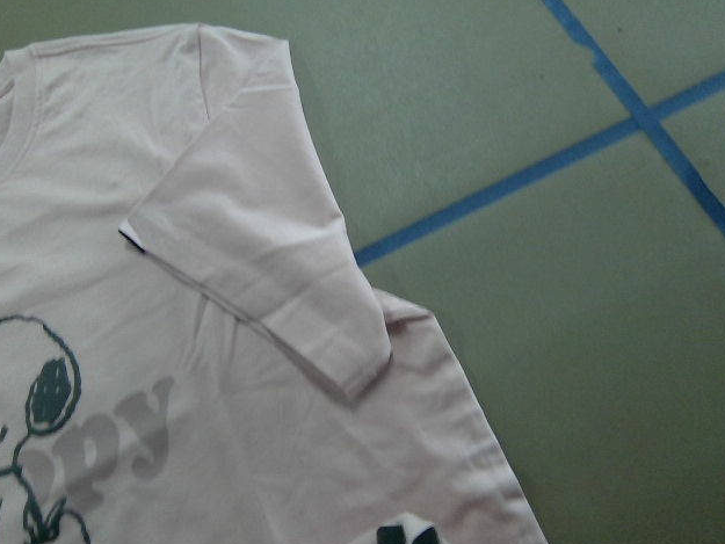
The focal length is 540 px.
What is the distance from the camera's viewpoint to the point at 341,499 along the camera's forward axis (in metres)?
0.258

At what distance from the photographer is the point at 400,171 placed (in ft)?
1.024

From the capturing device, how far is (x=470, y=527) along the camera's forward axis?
0.809ft

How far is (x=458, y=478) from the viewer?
0.253 m

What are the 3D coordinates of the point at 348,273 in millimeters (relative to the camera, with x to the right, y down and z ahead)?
(-8, 1, 290)

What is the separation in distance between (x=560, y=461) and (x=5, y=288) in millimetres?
329

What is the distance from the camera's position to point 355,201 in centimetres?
31.0

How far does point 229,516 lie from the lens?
0.262 metres

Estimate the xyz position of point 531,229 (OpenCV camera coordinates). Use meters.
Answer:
(0.091, -0.023, 0.288)

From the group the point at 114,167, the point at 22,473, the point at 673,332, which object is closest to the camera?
the point at 673,332

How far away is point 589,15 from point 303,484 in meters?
0.316

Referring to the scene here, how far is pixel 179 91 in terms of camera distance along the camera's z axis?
351 millimetres

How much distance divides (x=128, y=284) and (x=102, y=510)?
0.399ft

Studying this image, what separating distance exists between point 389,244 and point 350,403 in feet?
0.290

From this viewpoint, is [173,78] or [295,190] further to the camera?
[173,78]

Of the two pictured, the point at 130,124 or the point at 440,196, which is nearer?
the point at 440,196

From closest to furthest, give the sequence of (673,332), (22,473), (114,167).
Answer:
(673,332) < (22,473) < (114,167)

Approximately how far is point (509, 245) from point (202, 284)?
6.74 inches

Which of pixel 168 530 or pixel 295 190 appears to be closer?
pixel 168 530

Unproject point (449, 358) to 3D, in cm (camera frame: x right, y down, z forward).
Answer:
(4.4, 4.4, 27.1)

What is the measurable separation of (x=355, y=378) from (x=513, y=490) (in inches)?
3.54

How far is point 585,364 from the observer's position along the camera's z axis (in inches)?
10.30

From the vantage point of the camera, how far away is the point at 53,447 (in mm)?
287
